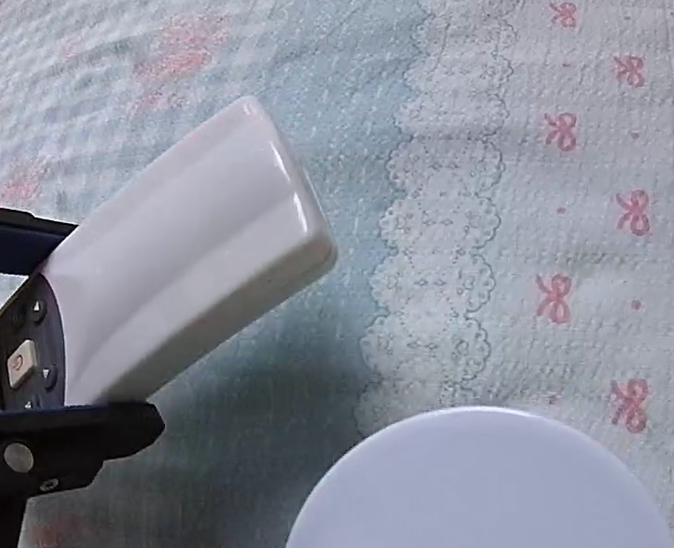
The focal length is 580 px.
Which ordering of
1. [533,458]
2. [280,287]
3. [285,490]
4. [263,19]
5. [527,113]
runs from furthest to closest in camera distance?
[263,19] > [527,113] > [285,490] > [280,287] > [533,458]

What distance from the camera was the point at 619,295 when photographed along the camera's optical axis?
0.512 feet

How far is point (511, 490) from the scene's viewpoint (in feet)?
0.256

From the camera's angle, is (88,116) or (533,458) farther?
(88,116)

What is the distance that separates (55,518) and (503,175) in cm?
20.6

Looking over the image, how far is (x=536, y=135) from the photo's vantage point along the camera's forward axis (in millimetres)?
183

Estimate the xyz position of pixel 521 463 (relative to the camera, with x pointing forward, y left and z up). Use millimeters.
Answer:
(79, -27, -28)

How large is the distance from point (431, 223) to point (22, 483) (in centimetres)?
13.8

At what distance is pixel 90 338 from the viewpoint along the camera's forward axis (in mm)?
138

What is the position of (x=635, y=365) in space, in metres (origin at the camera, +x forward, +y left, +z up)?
(0.147, -0.085, -0.024)

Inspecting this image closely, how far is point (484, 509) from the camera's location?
7.8 centimetres

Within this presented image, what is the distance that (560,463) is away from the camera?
0.253 feet

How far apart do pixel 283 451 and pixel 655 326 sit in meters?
0.119

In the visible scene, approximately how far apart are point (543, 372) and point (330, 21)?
17.2 centimetres

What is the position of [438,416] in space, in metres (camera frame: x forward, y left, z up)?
(0.086, -0.016, -0.022)

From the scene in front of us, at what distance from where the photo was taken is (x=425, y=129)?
195 mm

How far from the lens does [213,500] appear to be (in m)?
0.173

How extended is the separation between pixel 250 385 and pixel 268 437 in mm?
18

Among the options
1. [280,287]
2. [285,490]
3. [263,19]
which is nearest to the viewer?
[280,287]

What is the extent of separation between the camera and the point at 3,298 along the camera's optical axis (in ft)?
0.788

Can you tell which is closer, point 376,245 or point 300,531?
point 300,531

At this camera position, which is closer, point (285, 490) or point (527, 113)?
point (285, 490)

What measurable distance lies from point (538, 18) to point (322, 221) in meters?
0.145
